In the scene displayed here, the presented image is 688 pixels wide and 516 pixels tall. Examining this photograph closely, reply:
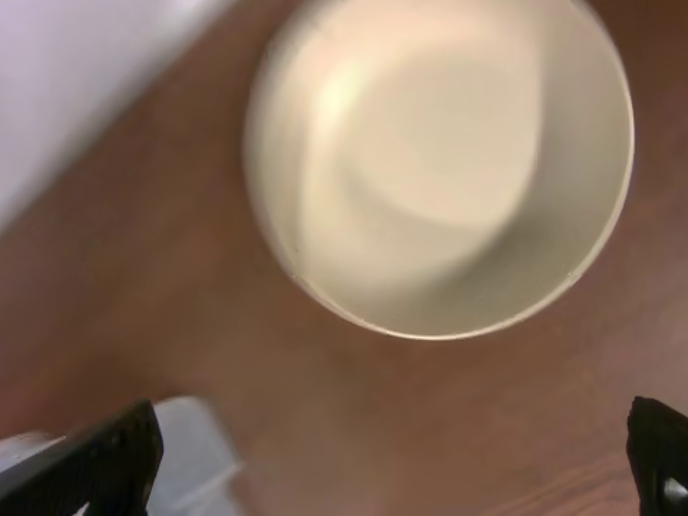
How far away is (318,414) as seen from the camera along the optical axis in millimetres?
327

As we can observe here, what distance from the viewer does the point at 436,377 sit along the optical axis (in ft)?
0.97

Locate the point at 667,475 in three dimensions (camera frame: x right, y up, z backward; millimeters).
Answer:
(54, -36, -73)

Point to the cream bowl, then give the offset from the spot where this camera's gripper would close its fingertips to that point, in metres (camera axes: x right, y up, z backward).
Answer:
(439, 158), offset (0.051, 0.096, -0.189)

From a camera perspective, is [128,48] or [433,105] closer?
[433,105]

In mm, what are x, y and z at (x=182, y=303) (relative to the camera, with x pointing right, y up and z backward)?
(-120, -34, -362)

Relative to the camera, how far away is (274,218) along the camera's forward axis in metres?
0.28

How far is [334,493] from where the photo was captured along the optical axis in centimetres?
32.7

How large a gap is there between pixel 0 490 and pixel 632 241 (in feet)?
0.92

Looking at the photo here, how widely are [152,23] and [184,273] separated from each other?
17.4 centimetres

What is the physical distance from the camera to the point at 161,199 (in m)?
0.36

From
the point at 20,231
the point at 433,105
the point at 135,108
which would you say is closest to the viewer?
the point at 433,105

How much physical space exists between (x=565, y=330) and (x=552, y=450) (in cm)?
7.5

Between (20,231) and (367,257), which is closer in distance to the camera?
(367,257)

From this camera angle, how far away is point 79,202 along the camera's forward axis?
1.279ft

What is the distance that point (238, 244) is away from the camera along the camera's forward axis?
0.34 metres

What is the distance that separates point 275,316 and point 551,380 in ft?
0.61

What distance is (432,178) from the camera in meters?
0.29
